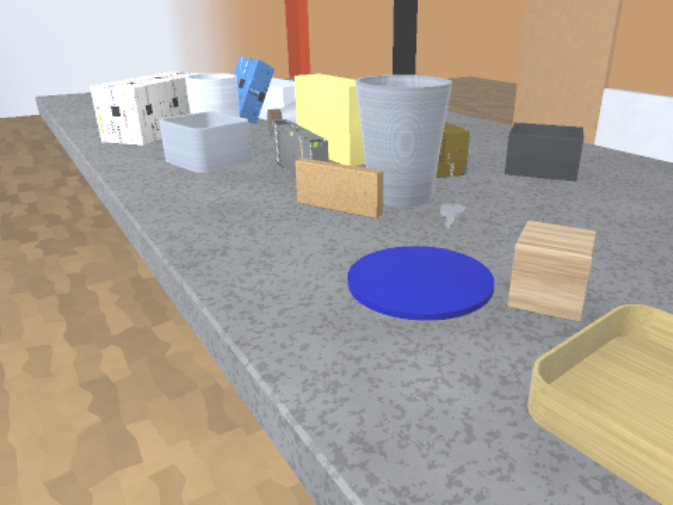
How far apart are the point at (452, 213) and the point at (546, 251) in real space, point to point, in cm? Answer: 14.6 centimetres
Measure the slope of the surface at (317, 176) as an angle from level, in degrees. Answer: 90°
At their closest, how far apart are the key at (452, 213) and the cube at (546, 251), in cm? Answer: 8.4 centimetres
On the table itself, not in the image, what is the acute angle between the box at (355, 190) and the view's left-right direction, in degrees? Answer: 32°
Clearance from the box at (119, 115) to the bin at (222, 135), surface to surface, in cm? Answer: 7.0 centimetres
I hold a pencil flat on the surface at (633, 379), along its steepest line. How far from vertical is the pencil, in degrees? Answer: 90°
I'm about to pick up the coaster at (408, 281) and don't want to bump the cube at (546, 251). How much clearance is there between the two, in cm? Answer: 1.0 centimetres
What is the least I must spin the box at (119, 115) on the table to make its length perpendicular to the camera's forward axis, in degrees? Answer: 72°
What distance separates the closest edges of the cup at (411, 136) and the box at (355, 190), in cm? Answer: 1.6 centimetres
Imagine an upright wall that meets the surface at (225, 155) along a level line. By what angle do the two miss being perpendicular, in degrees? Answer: 90°
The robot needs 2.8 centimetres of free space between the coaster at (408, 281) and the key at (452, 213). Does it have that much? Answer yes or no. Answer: yes
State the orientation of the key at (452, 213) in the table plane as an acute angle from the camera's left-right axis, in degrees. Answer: 74°
